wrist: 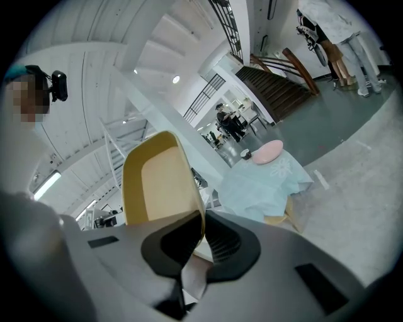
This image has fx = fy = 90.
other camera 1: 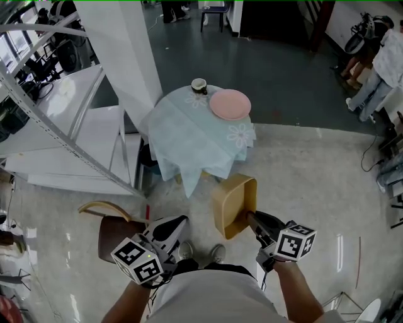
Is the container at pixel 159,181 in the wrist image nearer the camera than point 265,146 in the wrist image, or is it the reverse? The container at pixel 159,181 in the wrist image.
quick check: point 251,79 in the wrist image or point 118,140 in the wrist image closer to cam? Point 118,140 in the wrist image.
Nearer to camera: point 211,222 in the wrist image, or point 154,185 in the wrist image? Point 211,222 in the wrist image.
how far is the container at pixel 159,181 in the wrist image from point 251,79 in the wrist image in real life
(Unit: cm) 293.1cm.
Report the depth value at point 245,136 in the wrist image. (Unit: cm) 325.6cm.
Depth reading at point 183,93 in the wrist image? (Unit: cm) 542.2cm.
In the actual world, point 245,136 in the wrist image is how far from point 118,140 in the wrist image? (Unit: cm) 354.1cm.
